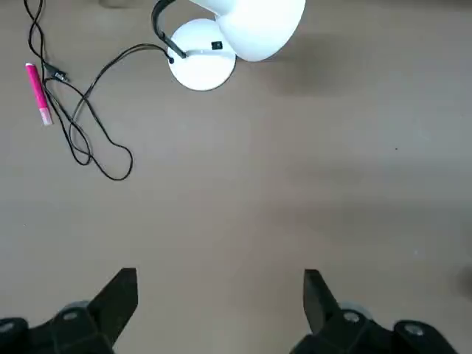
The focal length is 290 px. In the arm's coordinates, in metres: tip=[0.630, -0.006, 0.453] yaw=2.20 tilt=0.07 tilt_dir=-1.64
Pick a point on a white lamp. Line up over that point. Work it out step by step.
White lamp: at (249, 29)
Spot straight below the gripper: (249, 187)
Offset right in the image ≈ 0.010 m
Offset up in the image ≈ 0.198 m
Image right, in the arm's axes = (cos(yaw), sin(yaw)) = (cos(2.20), sin(2.20)) = (-0.589, 0.808)
Image up, in the arm's axes = (-sin(yaw), cos(yaw)) = (-0.808, -0.589)
Move = offset right * image right + offset up * image up = 0.010 * (-0.589, 0.808) + 0.198 * (-0.808, -0.589) = (-0.166, -0.109) m
New position = tip + move = (0.630, -0.006) + (-0.166, -0.109) = (0.464, -0.115) m
Distance to move = sqrt((-0.166)^2 + (-0.109)^2) = 0.199 m
Lined up to begin with (within 0.02 m)? 0.199 >= 0.02, so no
